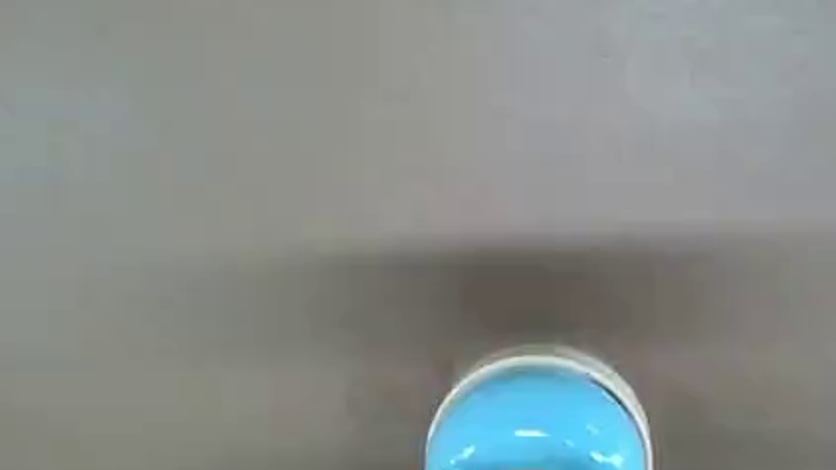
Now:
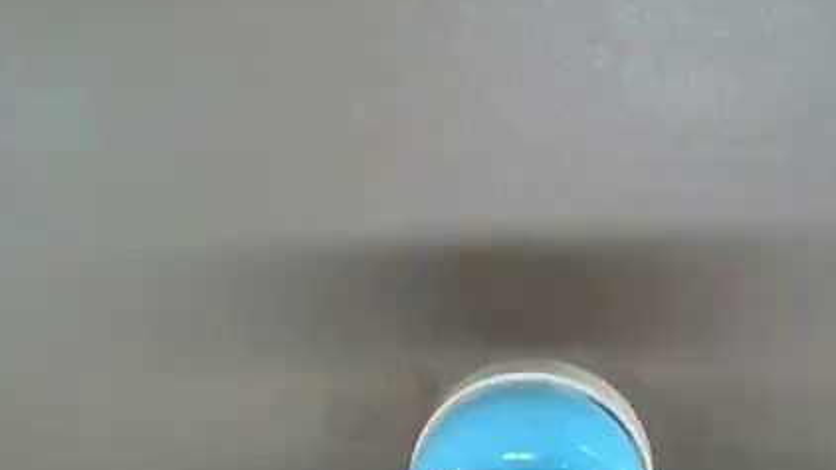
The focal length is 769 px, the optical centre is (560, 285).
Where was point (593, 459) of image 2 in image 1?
[596, 437]
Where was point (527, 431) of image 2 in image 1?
[536, 413]
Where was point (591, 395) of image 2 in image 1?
[594, 378]
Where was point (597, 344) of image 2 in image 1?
[601, 334]
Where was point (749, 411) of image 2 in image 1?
[744, 398]
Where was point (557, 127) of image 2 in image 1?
[565, 130]
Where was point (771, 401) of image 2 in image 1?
[765, 389]
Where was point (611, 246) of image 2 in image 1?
[614, 242]
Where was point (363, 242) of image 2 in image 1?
[381, 237]
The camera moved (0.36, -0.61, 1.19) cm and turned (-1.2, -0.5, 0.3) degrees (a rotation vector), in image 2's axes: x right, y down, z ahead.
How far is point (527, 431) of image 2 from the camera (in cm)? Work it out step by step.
Same point in image 1: (536, 413)
Lens distortion: small
Without the rotation = (536, 413) rotated by (1.2, 0.5, -0.3) degrees = (543, 397)
Parallax in y = 397 - 431 = -34 px
Pixels from centre = 397 - 285 = 112 px
Depth = (focal length * move down - pixels from centre * move ahead) / parallax = (769 * (-0.61) - 112 * 1.19) / (-34) = (-469.09 - 133.28) / (-34) = -602.37 / (-34) = 17.7 cm
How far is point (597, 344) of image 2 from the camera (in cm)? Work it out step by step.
Same point in image 1: (601, 334)
Lens distortion: small
Without the rotation = (601, 334) rotated by (1.2, 0.5, -0.3) degrees = (608, 318)
Parallax in y = 318 - 344 = -26 px
Pixels from centre = 318 - 285 = 33 px
Depth = (focal length * move down - pixels from centre * move ahead) / parallax = (769 * (-0.61) - 33 * 1.19) / (-26) = (-469.09 - 39.27) / (-26) = -508.36 / (-26) = 19.6 cm
